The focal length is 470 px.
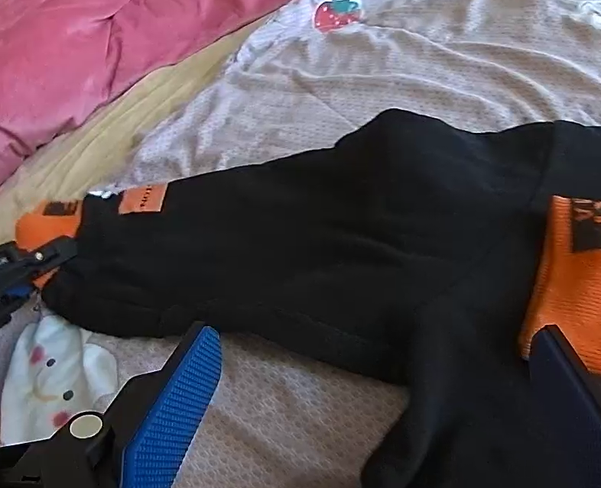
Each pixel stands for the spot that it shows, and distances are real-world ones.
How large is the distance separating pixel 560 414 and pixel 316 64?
0.368m

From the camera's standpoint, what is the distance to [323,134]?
317mm

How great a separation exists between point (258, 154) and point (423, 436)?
233 millimetres

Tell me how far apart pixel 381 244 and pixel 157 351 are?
0.445 ft

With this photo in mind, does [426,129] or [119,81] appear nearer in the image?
[426,129]

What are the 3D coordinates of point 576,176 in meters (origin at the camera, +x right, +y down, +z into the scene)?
(0.141, -0.034, 0.210)

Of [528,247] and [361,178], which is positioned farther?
[361,178]

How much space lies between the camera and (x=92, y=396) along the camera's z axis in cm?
23.8

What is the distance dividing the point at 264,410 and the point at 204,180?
181mm

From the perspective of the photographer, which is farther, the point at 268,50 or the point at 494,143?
the point at 268,50

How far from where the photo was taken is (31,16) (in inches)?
19.42

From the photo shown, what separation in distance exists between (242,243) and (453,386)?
0.148m

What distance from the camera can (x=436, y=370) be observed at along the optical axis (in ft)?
0.549

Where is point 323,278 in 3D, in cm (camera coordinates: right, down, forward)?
(1.0, 1.6, 21.6)

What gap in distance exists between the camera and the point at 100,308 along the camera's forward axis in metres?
0.278

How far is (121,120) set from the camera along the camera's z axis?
1.620ft

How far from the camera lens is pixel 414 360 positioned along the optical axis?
0.562ft

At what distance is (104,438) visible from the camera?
0.255ft

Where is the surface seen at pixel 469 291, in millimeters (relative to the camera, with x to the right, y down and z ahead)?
(71, 21, 191)

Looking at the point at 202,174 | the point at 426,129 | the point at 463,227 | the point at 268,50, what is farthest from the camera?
the point at 268,50

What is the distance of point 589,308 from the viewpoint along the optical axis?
16.3cm

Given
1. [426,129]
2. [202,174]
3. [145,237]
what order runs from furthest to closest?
1. [202,174]
2. [145,237]
3. [426,129]

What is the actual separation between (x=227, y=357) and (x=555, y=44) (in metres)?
0.313
